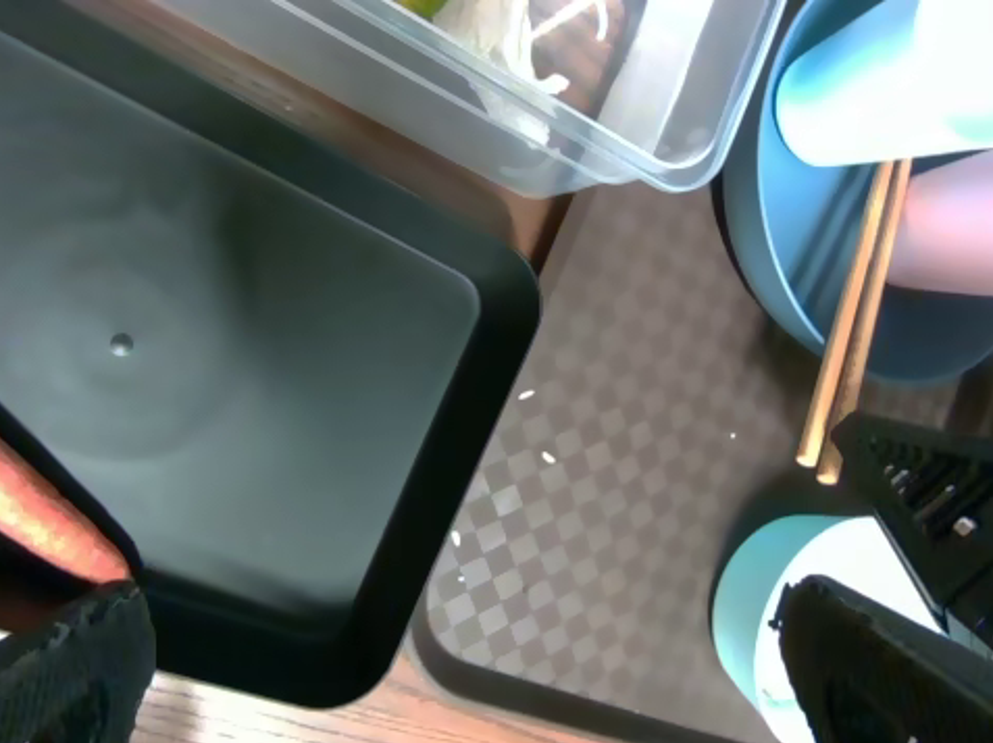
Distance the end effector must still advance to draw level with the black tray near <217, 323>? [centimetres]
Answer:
17.1 cm
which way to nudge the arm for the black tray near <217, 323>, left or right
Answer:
Left
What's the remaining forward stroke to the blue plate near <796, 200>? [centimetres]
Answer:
28.2 cm
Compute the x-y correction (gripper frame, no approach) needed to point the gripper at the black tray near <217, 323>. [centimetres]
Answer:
9.3 cm to the left / 2.4 cm down
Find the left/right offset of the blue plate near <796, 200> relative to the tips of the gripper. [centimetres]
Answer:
17.3 cm to the right
